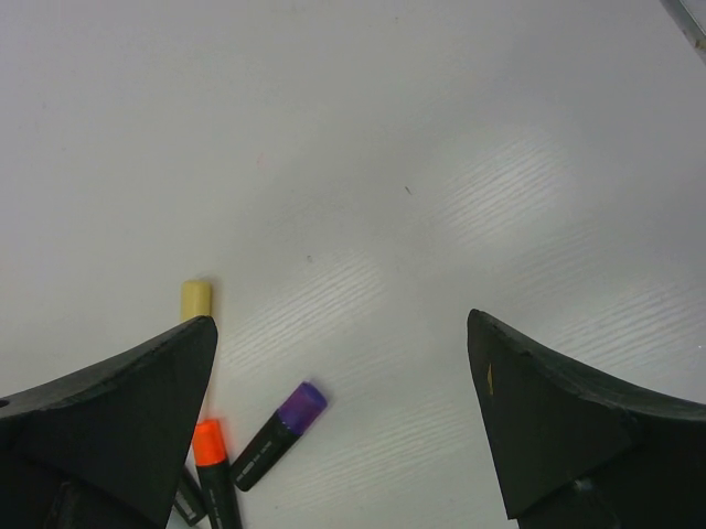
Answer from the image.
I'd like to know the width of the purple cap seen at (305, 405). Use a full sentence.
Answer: Width-wise, the purple cap seen at (305, 405) comes in at 35 millimetres.
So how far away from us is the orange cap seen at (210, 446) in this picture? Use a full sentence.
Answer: The camera depth at the orange cap seen at (210, 446) is 351 millimetres.
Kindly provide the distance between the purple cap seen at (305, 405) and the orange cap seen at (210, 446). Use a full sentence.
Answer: The direct distance between the purple cap seen at (305, 405) and the orange cap seen at (210, 446) works out to 95 millimetres.
